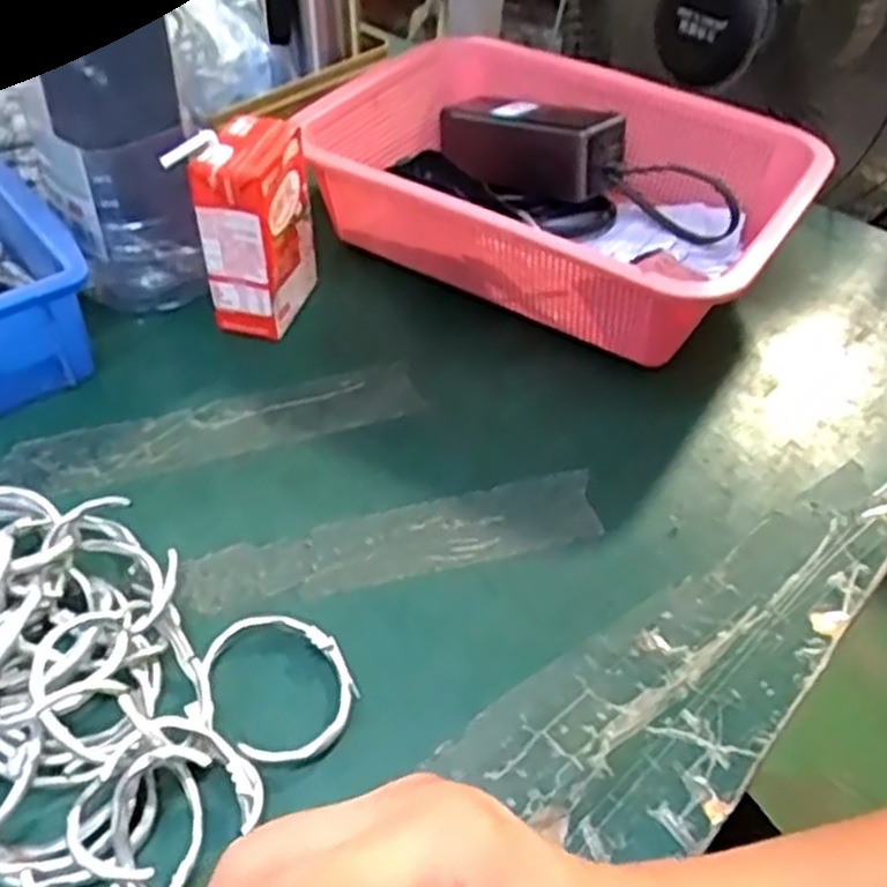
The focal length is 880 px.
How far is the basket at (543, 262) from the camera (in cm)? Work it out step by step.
Edges: (320, 98), (759, 272)
Real size ≈ 31.1 cm
Size in the image = √((759 - 320)² + (272 - 98)²) = 472 px
Distance from the camera = focal length × real size / size in the image = 880 × 31.1 / 472 = 58.0 cm
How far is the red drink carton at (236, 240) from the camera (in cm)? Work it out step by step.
Edges: (206, 130), (279, 340)
Real size ≈ 12.9 cm
Size in the image = √((279 - 206)² + (340 - 130)²) = 222 px
Distance from the camera = focal length × real size / size in the image = 880 × 12.9 / 222 = 51.1 cm
